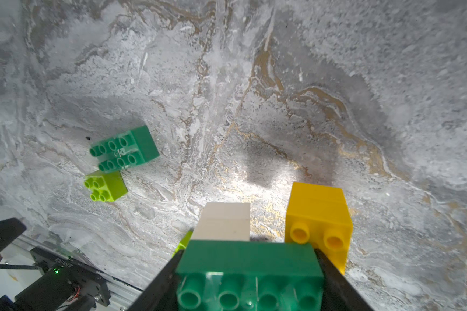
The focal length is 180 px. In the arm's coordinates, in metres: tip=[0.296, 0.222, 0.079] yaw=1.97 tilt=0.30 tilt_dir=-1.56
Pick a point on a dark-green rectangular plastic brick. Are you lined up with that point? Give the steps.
Dark-green rectangular plastic brick: pixel (249, 281)
Going straight down, the gripper lands at: (251, 260)
Error right in the image ≈ 0.004 m
Error up in the image ≈ 0.012 m (as if seen from straight overhead; perspective puts the point's pixel below the landing spot)
Image right, in the arm's axes = (cos(yaw), sin(yaw)) = (cos(1.97), sin(1.97)) = (-0.389, 0.921)
Image up, in the arm's axes = (-sin(yaw), cos(yaw)) = (-0.921, -0.389)
Move = error right × image right + error up × image up = 0.004 × (-0.389, 0.921) + 0.012 × (-0.921, -0.389) = (-0.013, -0.001) m
Target = tip + move = (0.296, 0.222) + (-0.013, -0.001) = (0.283, 0.221) m
Length of the move = √((-0.013)² + (-0.001)²) = 0.013 m
Lined up (within 0.02 m)? 0.013 < 0.02, so yes
